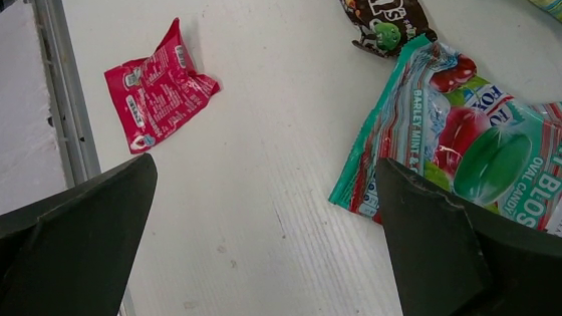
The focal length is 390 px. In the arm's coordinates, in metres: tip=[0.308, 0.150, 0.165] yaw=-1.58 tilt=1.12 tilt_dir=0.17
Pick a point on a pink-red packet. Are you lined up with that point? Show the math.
Pink-red packet: at (157, 91)
Going straight down, the gripper lands at: (337, 184)
Gap right in the image ≈ -0.163 m
Gap up in the image ≈ 0.084 m
Image right, in the arm's axes = (cos(yaw), sin(yaw)) = (cos(-1.58), sin(-1.58)) = (-0.009, -1.000)
Image up, in the arm's axes = (-sin(yaw), cos(yaw)) = (1.000, -0.009)
Move = gap right × image right + gap up × image up = -0.163 × (-0.009, -1.000) + 0.084 × (1.000, -0.009) = (0.085, 0.162) m
Target = tip + move = (0.308, 0.150) + (0.085, 0.162) = (0.393, 0.312) m
Distance to move = √(0.085² + 0.162²) = 0.183 m
Lined up (within 0.02 m)? 0.183 ≥ 0.02, so no
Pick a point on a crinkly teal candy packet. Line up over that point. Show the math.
Crinkly teal candy packet: at (516, 158)
Going straight down, the gripper lands at: (337, 184)
Gap right in the image ≈ 0.106 m
Gap up in the image ≈ 0.013 m
Image right, in the arm's axes = (cos(yaw), sin(yaw)) = (cos(-1.58), sin(-1.58)) = (-0.009, -1.000)
Image up, in the arm's axes = (-sin(yaw), cos(yaw)) = (1.000, -0.009)
Move = gap right × image right + gap up × image up = 0.106 × (-0.009, -1.000) + 0.013 × (1.000, -0.009) = (0.012, -0.106) m
Target = tip + move = (0.308, 0.150) + (0.012, -0.106) = (0.320, 0.044) m
Distance to move = √(0.012² + (-0.106)²) = 0.107 m
Lined up before moving (within 0.02 m)? 0.107 ≥ 0.02, so no
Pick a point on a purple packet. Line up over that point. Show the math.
Purple packet: at (379, 4)
Going straight down, the gripper lands at: (337, 184)
Gap right in the image ≈ 0.034 m
Gap up in the image ≈ 0.125 m
Image right, in the arm's axes = (cos(yaw), sin(yaw)) = (cos(-1.58), sin(-1.58)) = (-0.009, -1.000)
Image up, in the arm's axes = (-sin(yaw), cos(yaw)) = (1.000, -0.009)
Move = gap right × image right + gap up × image up = 0.034 × (-0.009, -1.000) + 0.125 × (1.000, -0.009) = (0.125, -0.035) m
Target = tip + move = (0.308, 0.150) + (0.125, -0.035) = (0.433, 0.115) m
Distance to move = √(0.125² + (-0.035)²) = 0.130 m
Lined up before moving (within 0.02 m)? 0.130 ≥ 0.02, so no
